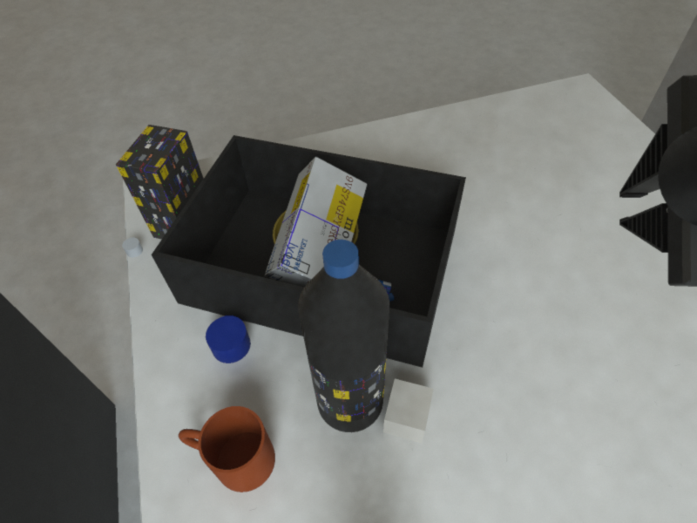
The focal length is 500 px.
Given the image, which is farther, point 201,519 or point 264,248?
point 264,248

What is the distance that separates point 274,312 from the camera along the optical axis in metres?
0.696

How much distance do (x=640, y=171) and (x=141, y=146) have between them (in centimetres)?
64.6

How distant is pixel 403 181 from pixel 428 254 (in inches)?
4.83

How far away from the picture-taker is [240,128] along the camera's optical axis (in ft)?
7.959

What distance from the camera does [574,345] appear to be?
70.6 cm

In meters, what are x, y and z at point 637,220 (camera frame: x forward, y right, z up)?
(0.401, 0.231, 0.032)

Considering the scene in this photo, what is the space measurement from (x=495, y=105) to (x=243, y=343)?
2.366 feet

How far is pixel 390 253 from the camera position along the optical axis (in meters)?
0.812

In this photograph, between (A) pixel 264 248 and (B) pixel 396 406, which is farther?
(A) pixel 264 248

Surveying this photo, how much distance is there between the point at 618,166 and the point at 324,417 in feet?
2.314

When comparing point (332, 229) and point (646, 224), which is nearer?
point (646, 224)

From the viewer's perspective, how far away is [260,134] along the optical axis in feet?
7.851

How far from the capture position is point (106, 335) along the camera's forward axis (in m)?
1.745

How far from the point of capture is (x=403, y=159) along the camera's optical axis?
953 mm

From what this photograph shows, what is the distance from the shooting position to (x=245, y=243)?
32.83 inches

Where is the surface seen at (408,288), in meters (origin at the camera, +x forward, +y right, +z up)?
(0.769, 0.091, -0.042)
